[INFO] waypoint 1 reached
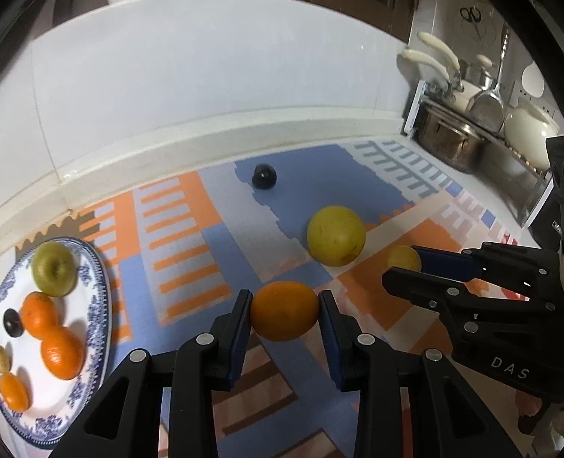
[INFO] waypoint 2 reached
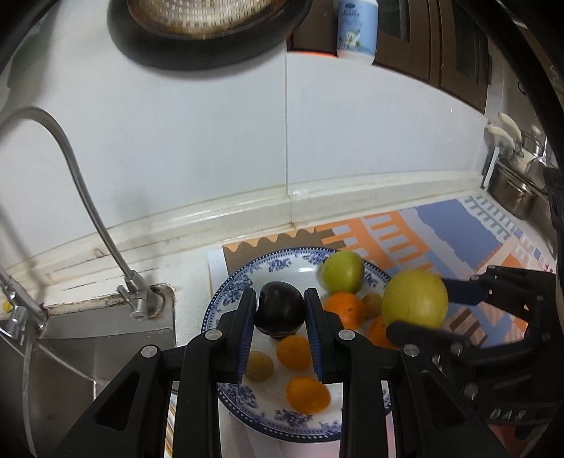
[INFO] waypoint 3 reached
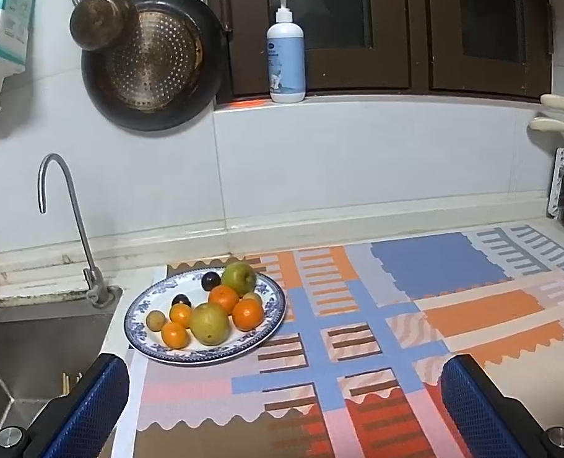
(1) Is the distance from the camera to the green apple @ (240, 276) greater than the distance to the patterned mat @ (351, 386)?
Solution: Yes
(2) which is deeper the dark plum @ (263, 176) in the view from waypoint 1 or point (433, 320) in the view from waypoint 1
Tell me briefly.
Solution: Farther: the dark plum @ (263, 176) in the view from waypoint 1
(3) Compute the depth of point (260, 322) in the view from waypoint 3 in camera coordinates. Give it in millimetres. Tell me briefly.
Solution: I'd say 457 millimetres.
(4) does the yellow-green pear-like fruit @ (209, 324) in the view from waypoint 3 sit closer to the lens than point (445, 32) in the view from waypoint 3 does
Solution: Yes
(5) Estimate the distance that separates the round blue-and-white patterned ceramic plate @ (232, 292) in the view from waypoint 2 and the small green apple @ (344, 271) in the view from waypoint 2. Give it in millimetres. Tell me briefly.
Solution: Just about 120 millimetres.
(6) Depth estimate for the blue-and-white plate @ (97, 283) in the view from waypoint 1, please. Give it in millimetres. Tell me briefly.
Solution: Looks like 141 millimetres.
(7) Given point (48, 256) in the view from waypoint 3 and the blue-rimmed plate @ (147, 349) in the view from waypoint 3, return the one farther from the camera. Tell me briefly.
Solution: Point (48, 256) in the view from waypoint 3 is the farther one.
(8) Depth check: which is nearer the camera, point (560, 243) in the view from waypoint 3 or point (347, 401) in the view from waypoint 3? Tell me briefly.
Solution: Point (347, 401) in the view from waypoint 3 is nearer.
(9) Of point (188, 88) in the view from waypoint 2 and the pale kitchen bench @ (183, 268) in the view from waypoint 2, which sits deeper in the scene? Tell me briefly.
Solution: That's the pale kitchen bench @ (183, 268) in the view from waypoint 2.
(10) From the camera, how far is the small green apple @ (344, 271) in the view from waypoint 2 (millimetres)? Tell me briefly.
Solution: Depth: 207 millimetres.
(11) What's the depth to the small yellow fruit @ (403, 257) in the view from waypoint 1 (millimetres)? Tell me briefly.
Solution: 136 millimetres, roughly.
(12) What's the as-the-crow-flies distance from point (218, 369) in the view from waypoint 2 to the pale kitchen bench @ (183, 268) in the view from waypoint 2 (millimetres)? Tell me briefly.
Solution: Roughly 233 millimetres.
